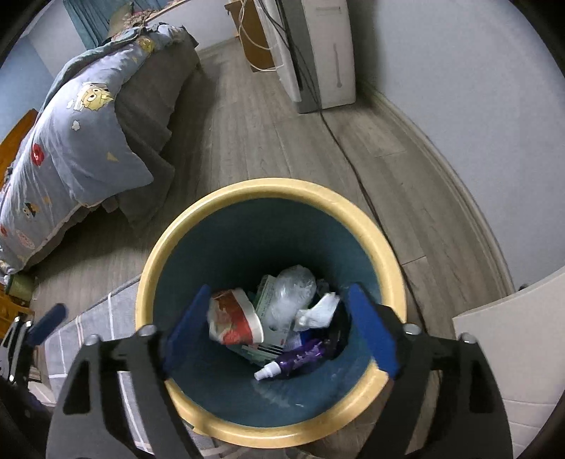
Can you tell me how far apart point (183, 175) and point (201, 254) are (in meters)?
0.540

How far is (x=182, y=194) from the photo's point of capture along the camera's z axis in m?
0.642

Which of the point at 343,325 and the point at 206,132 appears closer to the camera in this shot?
the point at 343,325

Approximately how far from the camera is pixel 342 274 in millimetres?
279

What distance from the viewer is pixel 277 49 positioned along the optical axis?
1.838ft

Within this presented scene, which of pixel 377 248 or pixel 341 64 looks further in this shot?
pixel 341 64

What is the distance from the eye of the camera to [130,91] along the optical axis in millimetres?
473

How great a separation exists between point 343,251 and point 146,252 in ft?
1.928

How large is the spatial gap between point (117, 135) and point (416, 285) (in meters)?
0.725

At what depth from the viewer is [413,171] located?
0.490 m

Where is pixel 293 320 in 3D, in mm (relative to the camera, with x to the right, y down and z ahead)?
(21, 137, 316)

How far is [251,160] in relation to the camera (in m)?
0.637

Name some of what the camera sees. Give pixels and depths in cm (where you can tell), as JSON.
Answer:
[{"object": "white appliance", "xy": [325, 53], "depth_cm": 49.9}, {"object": "blue patterned quilt", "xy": [78, 141]}, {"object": "crumpled clear plastic bag", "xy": [293, 290]}, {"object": "purple tube", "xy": [300, 357], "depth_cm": 29.5}]

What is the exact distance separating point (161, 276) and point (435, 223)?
0.540 meters

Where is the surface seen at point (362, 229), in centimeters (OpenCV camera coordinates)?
(7.0, -0.2, 17.6)

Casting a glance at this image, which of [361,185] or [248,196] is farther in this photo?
[361,185]

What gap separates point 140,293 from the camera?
0.195m

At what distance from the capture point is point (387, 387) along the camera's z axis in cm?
29.1
